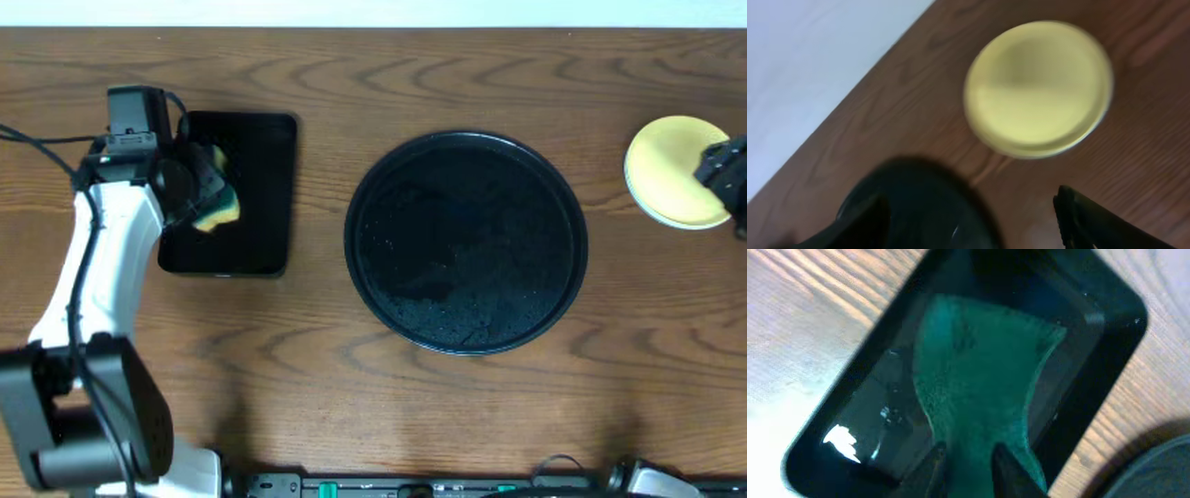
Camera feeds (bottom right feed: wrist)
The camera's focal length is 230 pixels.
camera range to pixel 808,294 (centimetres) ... 17
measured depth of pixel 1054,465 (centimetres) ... 19
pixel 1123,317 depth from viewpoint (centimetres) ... 21
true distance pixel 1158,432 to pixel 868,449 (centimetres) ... 32
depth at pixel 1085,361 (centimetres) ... 23
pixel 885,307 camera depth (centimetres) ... 19
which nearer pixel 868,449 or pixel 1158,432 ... pixel 868,449
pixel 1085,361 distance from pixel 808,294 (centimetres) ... 25
